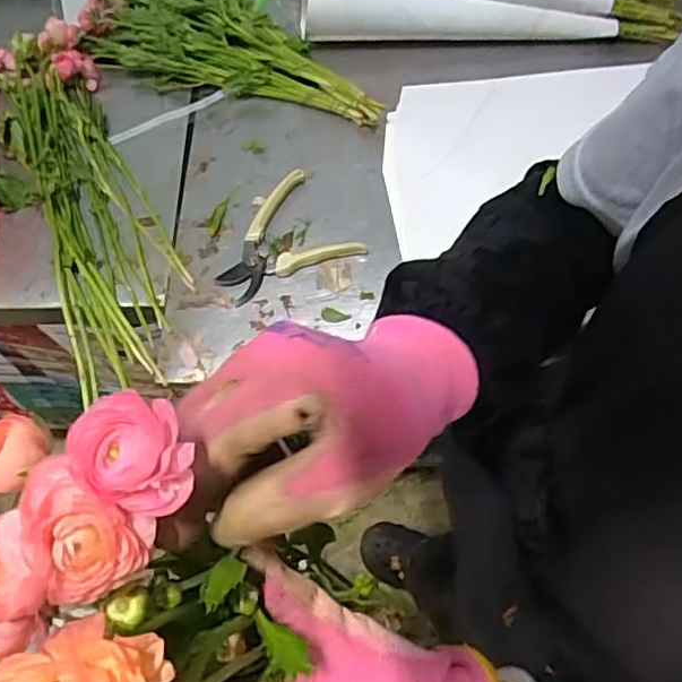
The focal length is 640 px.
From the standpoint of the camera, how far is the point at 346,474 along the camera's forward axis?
0.230 metres

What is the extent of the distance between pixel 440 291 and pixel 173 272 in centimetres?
50.4

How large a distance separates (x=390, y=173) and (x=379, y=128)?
0.088 m

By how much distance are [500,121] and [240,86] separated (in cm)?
35.0

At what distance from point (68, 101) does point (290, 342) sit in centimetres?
75.2

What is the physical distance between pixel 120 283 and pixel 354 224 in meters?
0.280

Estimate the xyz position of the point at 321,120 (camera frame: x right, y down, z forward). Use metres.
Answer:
(-0.025, -0.285, 0.805)

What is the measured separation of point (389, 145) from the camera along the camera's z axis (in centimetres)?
83.9

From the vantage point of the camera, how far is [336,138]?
791 millimetres

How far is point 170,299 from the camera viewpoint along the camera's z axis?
728 mm

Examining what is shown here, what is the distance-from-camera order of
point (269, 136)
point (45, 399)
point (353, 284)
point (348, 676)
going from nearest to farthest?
1. point (348, 676)
2. point (353, 284)
3. point (269, 136)
4. point (45, 399)

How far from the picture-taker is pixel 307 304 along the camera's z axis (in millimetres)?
706

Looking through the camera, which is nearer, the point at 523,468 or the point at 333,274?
the point at 523,468

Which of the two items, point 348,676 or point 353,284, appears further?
point 353,284

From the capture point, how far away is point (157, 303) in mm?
730

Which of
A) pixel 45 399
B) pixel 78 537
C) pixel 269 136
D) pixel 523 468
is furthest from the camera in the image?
pixel 45 399

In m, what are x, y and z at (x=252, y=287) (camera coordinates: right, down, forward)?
(-0.099, -0.061, 0.708)

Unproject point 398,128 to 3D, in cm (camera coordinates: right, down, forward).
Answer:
(7.5, -27.9, 82.0)

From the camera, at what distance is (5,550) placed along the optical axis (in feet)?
0.600

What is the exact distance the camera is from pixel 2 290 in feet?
2.445

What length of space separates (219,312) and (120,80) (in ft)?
1.316

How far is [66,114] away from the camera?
814 millimetres

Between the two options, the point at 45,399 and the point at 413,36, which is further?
the point at 45,399
